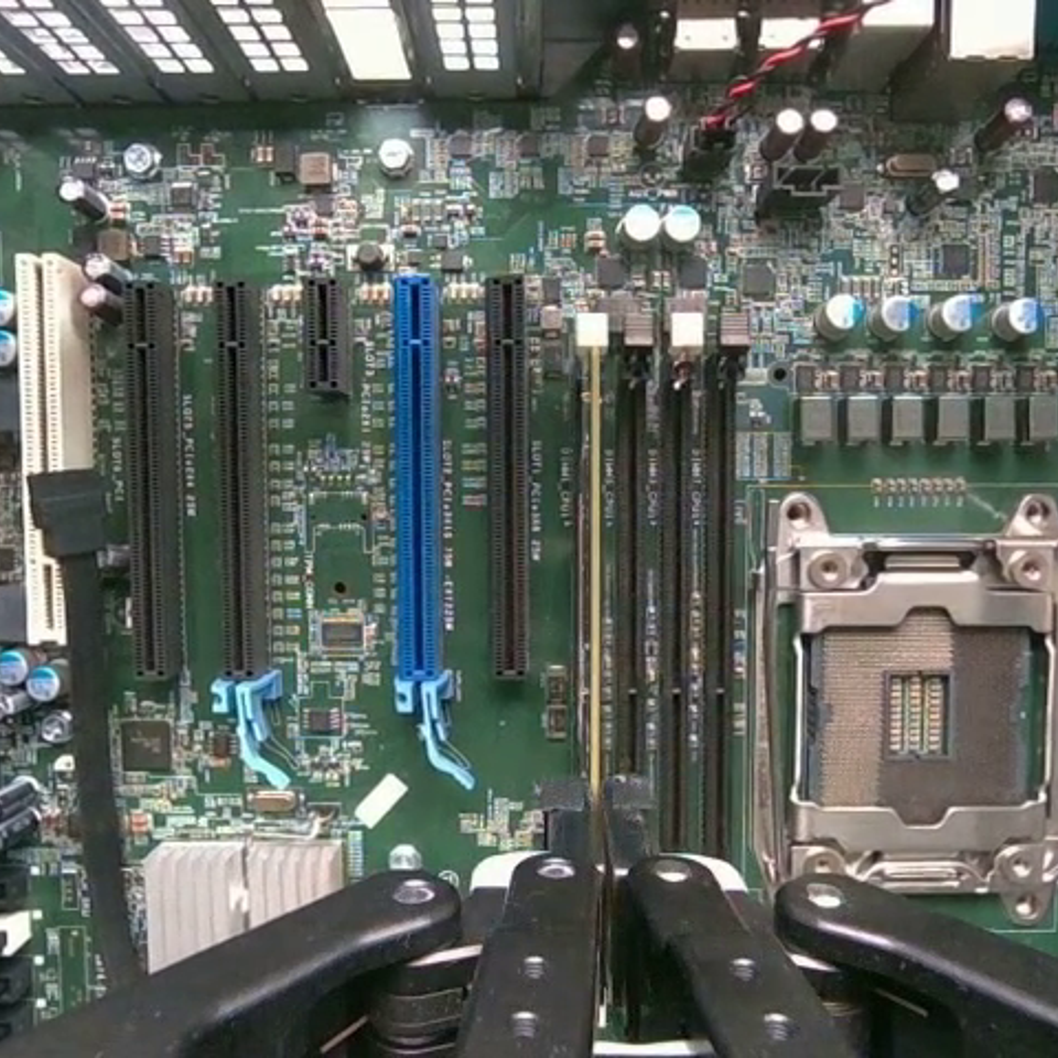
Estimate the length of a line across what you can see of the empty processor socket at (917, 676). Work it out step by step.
Real span ≈ 8.3 cm
Edges: (916, 537), (919, 890)
Span in the image = √((919 − 916)² + (890 − 537)²) = 353 px
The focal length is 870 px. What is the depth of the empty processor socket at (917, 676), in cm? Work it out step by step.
Depth = focal length × real span / span in the image = 870 × 8.3 / 353 = 20.5 cm
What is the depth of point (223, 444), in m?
0.197
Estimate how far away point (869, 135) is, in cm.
19.7
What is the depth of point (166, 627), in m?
0.196
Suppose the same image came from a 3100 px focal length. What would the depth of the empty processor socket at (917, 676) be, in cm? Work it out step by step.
Depth = focal length × real span / span in the image = 3100 × 8.3 / 353 = 72.9 cm
